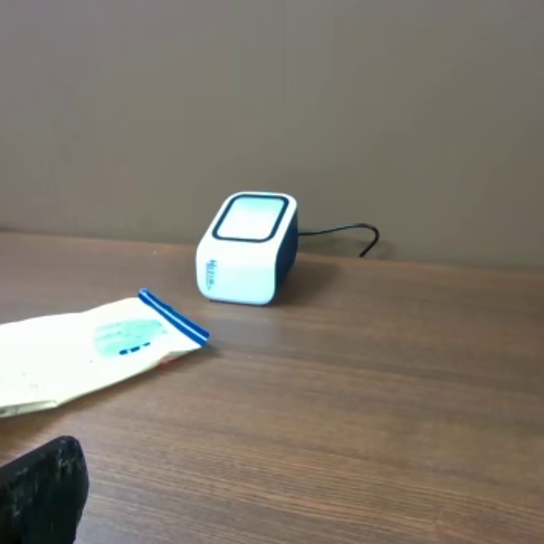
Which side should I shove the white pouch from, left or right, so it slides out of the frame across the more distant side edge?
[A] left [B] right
[A]

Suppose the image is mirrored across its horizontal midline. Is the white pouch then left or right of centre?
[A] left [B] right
[A]

